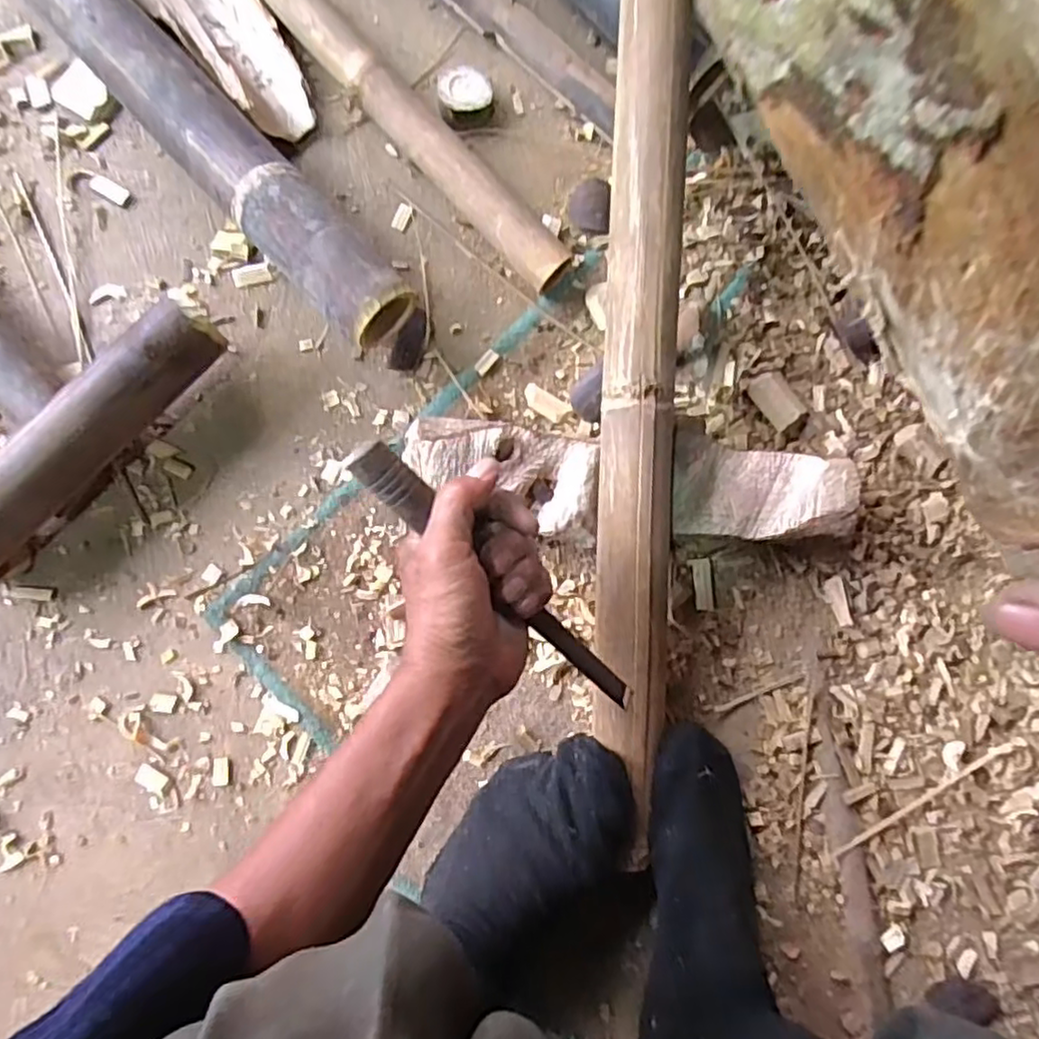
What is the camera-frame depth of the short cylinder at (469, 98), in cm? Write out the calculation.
Edges: (464, 65), (464, 130)
Real span across the view: about 5.7 cm
Span in the image = 130 - 65 = 65 px
Focal length: about 670 px
Depth = focal length * real span / span in the image = 670 * 5.7 / 65 = 58.8 cm
